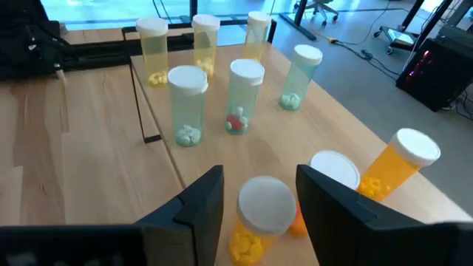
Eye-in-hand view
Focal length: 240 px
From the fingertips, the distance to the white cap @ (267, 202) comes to 0.012 meters.
